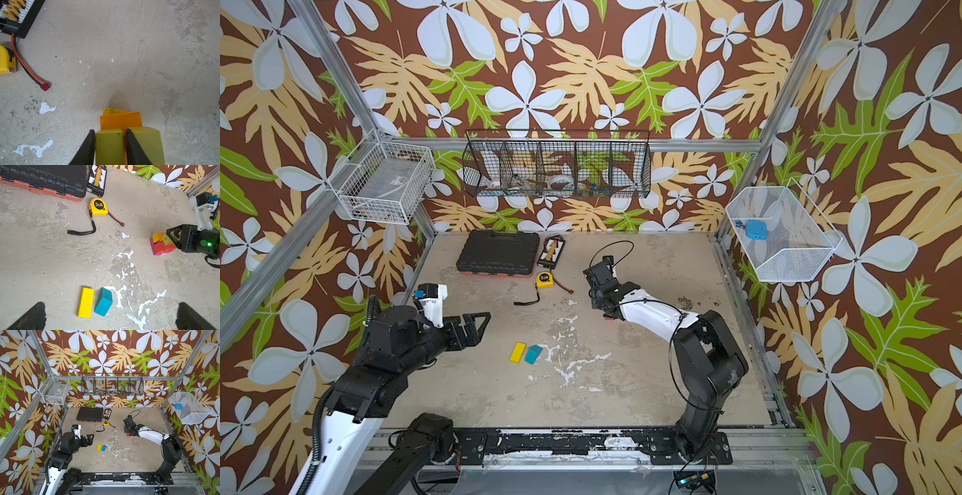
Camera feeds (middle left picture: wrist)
Q1. What's the depth to the teal wood block at x=104, y=302? Use a full sentence.
A1. From where the picture was taken, the teal wood block at x=104, y=302 is about 31.8 centimetres away.

Q2. The yellow wood brick at x=85, y=303 within 50 centimetres of the fingers' ends? Reply YES or NO.
A2. YES

Q3. Along the approach axis only, how far from the fingertips to the multicoloured wood block tower at x=161, y=245? Use a full sentence.
A3. Along the tool axis, the multicoloured wood block tower at x=161, y=245 sits beyond the tool tip by 33.5 centimetres.

Q4. How far do the fingertips need to slide left or right to match up with the teal wood block at x=104, y=302? Use a full sentence.
A4. The TCP must translate sideways to align with the teal wood block at x=104, y=302, by 1.4 centimetres left.

